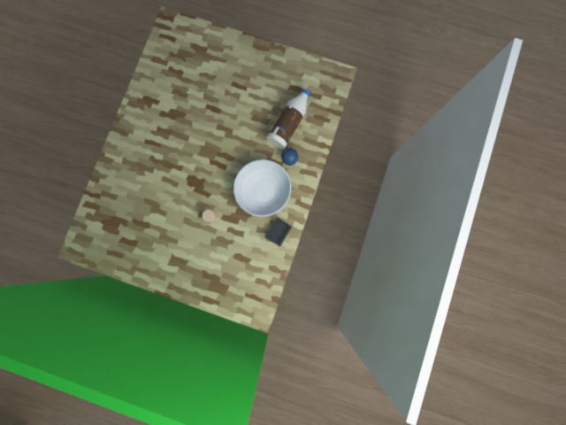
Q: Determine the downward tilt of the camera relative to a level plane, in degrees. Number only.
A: 83
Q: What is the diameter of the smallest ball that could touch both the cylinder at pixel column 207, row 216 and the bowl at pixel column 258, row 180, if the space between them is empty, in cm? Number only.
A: 8.6
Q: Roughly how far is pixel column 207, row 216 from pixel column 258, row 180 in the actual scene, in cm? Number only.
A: 20.6
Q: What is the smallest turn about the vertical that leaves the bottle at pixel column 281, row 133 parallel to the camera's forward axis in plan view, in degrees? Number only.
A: 35
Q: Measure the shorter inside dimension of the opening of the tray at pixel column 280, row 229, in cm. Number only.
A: 4.8
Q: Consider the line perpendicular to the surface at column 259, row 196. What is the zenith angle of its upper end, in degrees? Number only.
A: 1
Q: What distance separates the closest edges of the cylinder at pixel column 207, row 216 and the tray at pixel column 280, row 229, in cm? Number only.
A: 17.1
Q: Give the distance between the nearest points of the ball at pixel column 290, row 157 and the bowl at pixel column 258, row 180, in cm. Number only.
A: 2.8
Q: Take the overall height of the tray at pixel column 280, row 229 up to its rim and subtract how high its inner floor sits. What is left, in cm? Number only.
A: 1.3
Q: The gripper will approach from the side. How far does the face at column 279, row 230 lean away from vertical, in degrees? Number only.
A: 89
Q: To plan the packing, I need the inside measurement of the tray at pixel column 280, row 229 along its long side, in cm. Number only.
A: 6.6
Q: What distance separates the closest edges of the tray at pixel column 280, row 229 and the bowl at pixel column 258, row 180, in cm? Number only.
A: 2.4
